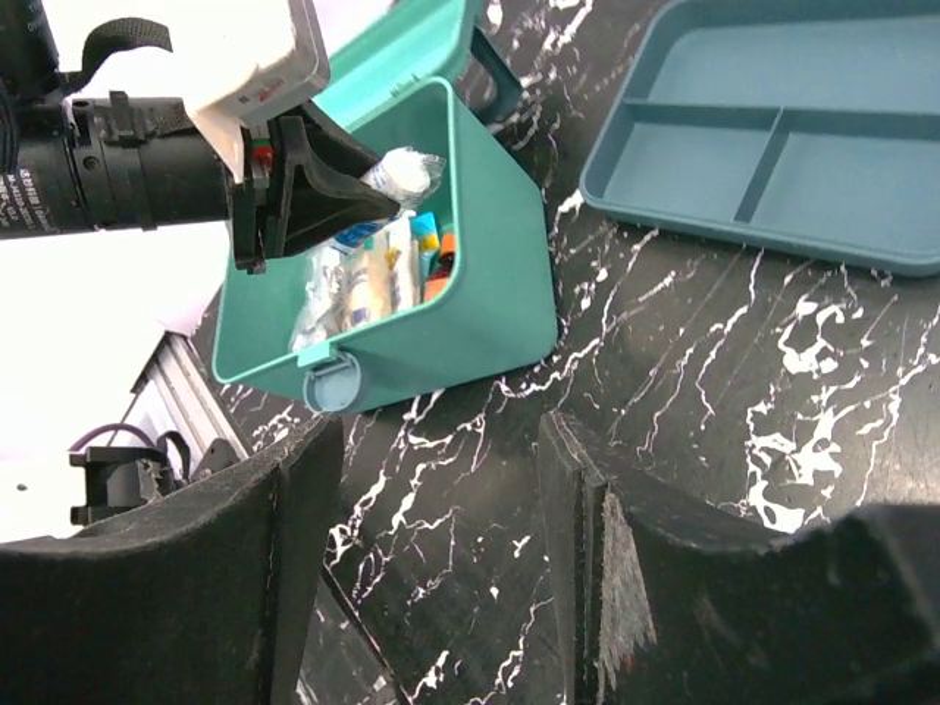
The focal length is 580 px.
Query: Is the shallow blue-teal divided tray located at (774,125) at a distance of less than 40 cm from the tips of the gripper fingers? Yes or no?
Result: Yes
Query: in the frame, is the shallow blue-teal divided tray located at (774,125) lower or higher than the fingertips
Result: Higher
